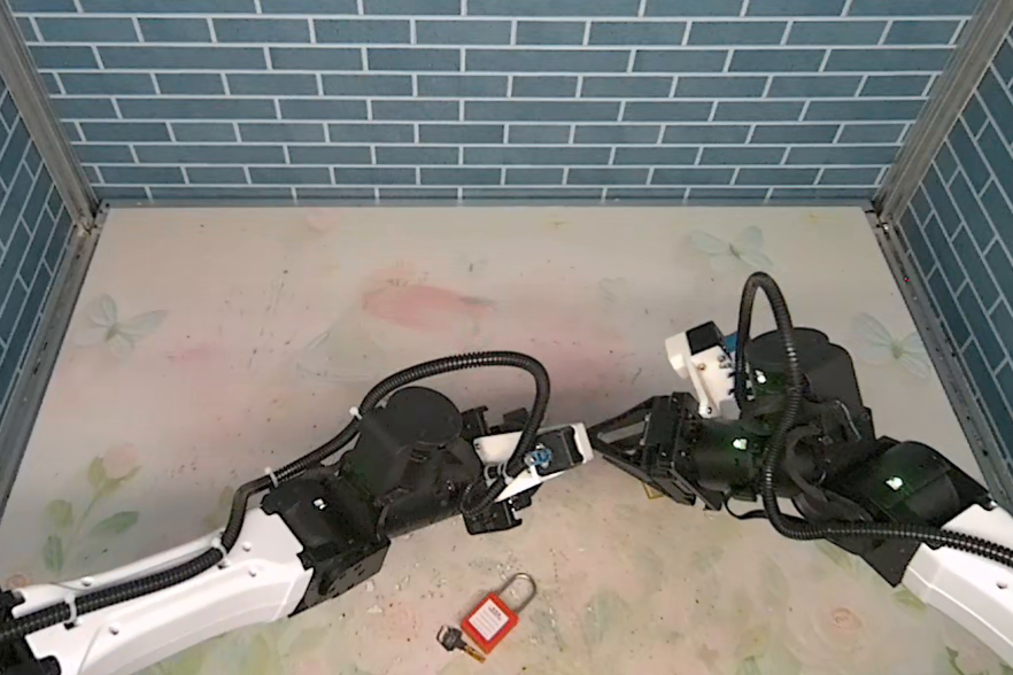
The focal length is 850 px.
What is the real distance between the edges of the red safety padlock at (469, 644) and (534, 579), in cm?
9.4
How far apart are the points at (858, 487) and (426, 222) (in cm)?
77.6
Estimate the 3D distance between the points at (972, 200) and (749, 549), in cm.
55.8
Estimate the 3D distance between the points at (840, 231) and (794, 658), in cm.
63.3
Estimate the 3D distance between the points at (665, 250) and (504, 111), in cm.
30.0
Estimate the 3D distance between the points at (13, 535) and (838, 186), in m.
1.181
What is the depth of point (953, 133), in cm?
113.4
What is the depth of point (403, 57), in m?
1.076
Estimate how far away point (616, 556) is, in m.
0.909
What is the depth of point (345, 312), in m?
1.112
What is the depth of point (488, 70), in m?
1.091
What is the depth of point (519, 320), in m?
1.109
